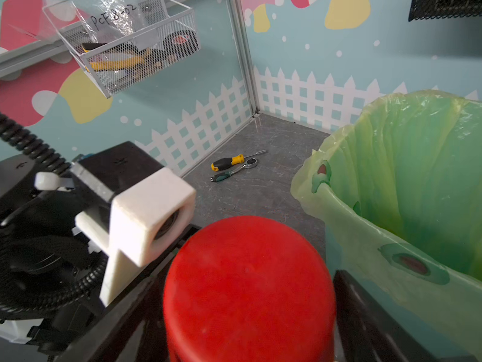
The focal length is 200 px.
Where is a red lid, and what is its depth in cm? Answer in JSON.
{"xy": [249, 297], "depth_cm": 6.9}
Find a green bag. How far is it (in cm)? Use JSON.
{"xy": [419, 184], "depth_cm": 29.8}
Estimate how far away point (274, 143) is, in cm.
69.6
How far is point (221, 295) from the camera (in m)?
0.069
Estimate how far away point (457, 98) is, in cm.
24.6
